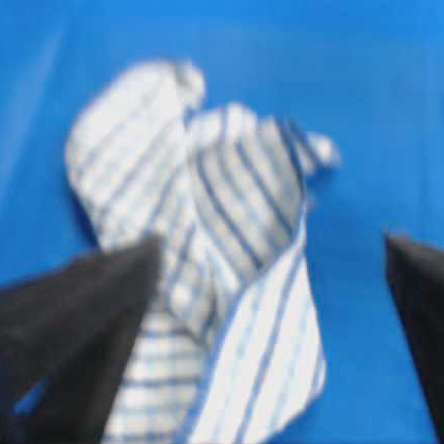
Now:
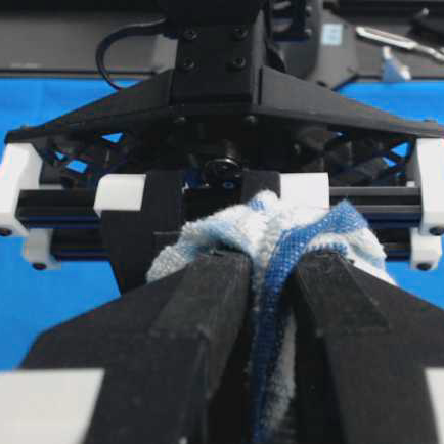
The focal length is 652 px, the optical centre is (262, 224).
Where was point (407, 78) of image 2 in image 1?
out of view
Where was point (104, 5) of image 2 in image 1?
out of view
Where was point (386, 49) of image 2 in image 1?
out of view
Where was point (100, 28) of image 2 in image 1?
out of view
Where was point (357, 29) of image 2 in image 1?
out of view
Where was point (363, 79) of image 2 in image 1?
out of view
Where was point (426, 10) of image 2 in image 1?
out of view
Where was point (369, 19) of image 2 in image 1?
out of view
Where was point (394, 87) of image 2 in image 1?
out of view
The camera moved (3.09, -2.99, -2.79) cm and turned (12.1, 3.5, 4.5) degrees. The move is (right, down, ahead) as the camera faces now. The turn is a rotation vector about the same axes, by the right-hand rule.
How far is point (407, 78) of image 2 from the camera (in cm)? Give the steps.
Match in image 1: out of view, so can't triangulate
Depth ≈ 64.3 cm
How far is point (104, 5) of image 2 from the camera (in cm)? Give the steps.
Match in image 1: out of view, so can't triangulate
Depth ≈ 77.5 cm
